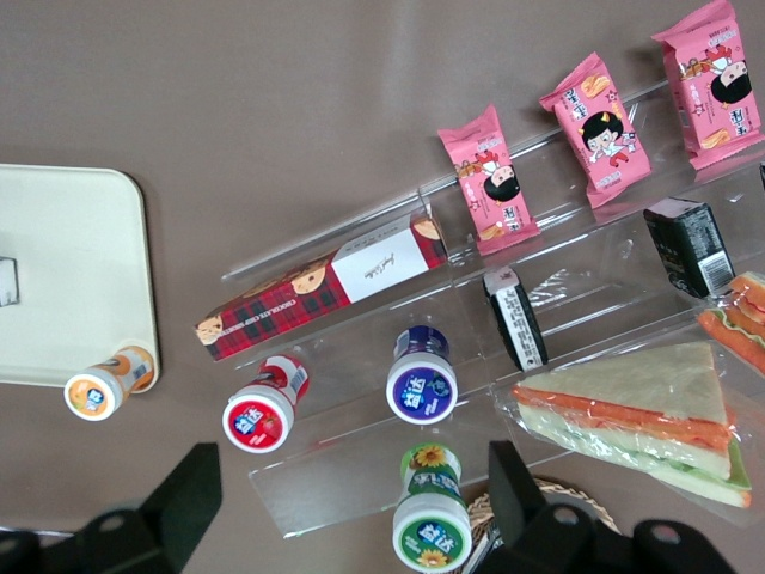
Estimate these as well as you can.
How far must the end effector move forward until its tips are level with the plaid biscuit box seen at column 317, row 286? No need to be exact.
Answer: That'd be 25 cm.
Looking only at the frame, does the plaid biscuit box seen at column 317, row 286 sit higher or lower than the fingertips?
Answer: The plaid biscuit box seen at column 317, row 286 is higher in the frame.
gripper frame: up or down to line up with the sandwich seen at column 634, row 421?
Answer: The gripper should go down.
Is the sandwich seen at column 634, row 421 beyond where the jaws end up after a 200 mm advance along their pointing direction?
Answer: nope
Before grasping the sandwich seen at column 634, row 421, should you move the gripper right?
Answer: yep
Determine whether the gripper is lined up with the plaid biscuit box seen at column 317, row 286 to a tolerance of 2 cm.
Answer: nope
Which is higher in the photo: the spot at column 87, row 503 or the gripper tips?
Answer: In the photo, the gripper tips appear higher than the spot at column 87, row 503.
